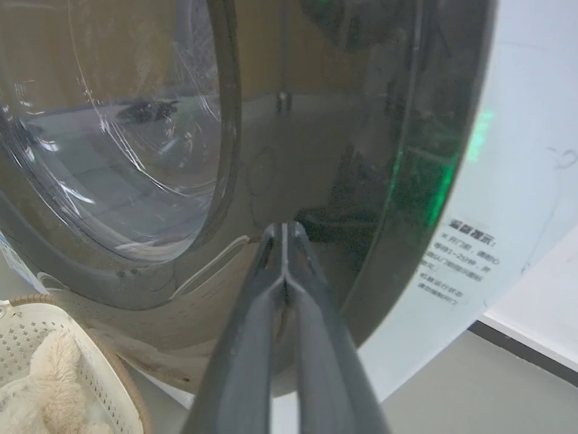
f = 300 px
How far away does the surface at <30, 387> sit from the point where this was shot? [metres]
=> 0.35 metres.
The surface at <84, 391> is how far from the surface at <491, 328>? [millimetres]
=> The distance is about 850 millimetres.
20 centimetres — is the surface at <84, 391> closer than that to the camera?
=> No.
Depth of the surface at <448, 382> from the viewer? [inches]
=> I'd estimate 26 inches.
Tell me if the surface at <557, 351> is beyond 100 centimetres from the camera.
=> No.
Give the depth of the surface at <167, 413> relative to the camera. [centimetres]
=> Maybe 45 centimetres.
